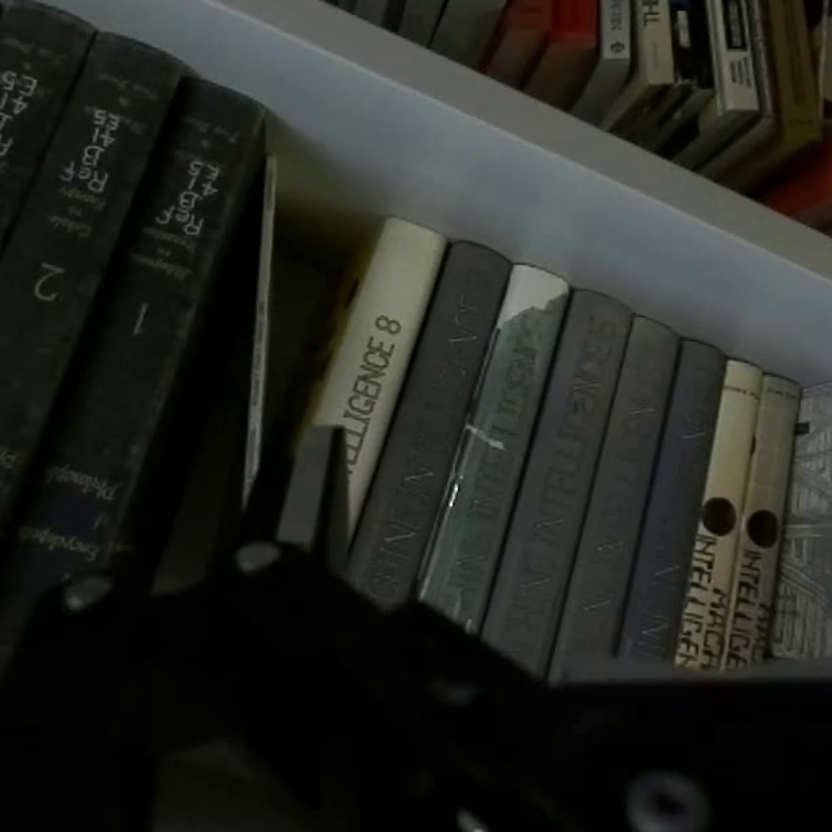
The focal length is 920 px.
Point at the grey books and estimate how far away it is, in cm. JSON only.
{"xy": [596, 386], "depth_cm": 55.7}
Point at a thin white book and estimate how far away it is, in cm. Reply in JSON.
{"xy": [395, 318], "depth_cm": 54.4}
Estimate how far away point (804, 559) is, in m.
0.563
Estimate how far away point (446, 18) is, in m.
0.681
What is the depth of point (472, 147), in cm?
46.7
